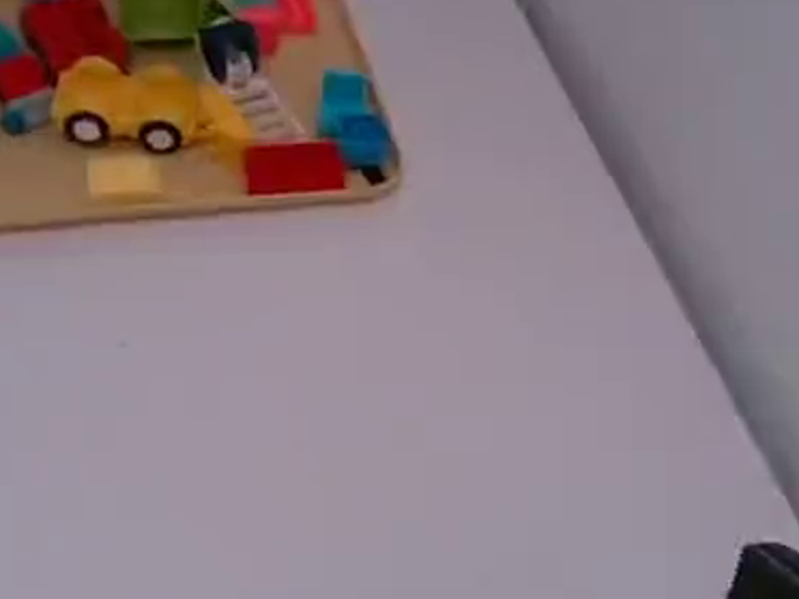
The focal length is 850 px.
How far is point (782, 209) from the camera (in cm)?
47.5
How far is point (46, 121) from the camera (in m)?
0.583
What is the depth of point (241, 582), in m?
0.402
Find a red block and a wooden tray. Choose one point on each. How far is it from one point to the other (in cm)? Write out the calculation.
Red block: at (306, 166), depth ~ 55.6 cm
Wooden tray: at (28, 183), depth ~ 55.0 cm
Offset in the image plane ~ 18.2 cm
Depth offset = 55.6 - 55.0 = 0.6 cm
Distance = sqrt(offset in the image plane**2 + depth offset**2) = sqrt(18.2**2 + 0.6**2) = 18.2 cm
